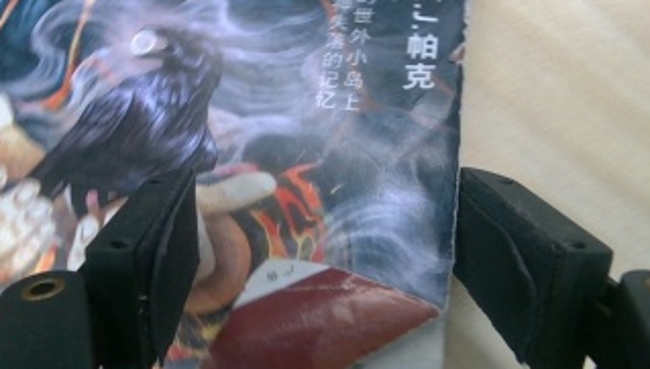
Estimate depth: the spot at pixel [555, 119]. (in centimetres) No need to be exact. 13 centimetres
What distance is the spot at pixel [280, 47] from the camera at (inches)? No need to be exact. 4 inches
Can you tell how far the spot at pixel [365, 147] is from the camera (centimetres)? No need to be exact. 10 centimetres
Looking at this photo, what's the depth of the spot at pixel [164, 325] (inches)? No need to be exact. 3 inches
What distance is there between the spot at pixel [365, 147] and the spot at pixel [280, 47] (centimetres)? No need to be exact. 3 centimetres
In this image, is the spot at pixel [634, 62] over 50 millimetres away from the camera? Yes
